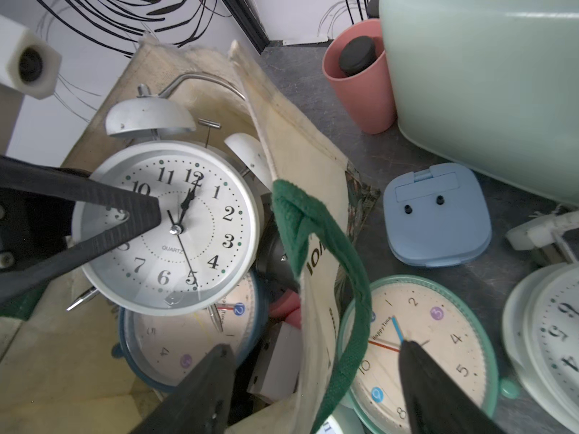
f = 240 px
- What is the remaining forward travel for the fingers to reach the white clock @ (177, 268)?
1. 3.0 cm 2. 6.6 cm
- 2
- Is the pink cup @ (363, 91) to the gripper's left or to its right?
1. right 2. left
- 1
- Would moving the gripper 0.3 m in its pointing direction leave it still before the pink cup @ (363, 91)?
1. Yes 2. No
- 2
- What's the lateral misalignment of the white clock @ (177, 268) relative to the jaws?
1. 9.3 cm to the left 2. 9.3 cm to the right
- 1
